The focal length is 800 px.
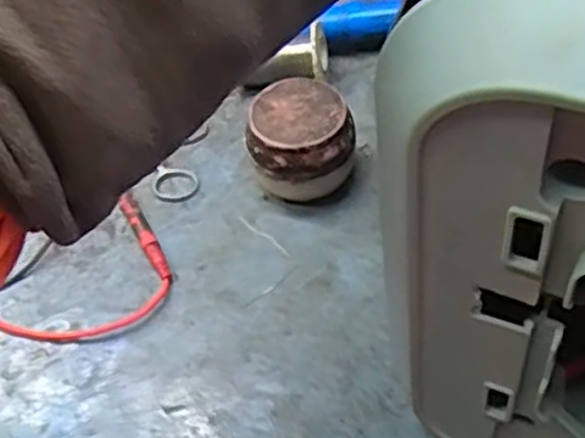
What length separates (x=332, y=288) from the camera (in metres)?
0.450

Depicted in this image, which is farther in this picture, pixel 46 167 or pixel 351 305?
pixel 351 305

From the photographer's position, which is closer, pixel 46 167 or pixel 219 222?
pixel 46 167

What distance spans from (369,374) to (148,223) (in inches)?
6.53

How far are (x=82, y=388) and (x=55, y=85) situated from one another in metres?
0.284

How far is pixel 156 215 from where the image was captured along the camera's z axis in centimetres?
49.3

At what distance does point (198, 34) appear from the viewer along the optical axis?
19.1 cm

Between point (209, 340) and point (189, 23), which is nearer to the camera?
point (189, 23)

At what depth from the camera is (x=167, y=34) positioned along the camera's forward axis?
18.9 centimetres

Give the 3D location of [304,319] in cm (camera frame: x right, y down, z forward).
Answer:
(0.6, 5.5, 43.8)

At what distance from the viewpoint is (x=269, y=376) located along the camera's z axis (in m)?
0.417

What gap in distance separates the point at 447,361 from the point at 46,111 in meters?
0.185

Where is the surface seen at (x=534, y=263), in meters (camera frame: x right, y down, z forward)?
(0.071, 0.013, 0.233)

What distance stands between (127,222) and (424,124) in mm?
314

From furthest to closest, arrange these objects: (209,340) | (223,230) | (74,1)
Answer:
1. (223,230)
2. (209,340)
3. (74,1)

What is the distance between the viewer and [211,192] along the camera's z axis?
1.648 feet

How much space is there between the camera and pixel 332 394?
40.7 centimetres

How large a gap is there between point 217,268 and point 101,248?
0.072 m

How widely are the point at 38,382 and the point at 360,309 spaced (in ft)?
0.578

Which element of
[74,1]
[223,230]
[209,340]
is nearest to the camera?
[74,1]

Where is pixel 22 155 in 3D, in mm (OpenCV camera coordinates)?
(-59, -14, 179)

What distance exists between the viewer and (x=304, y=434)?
39.7 cm

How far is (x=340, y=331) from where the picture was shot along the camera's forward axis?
0.432 m
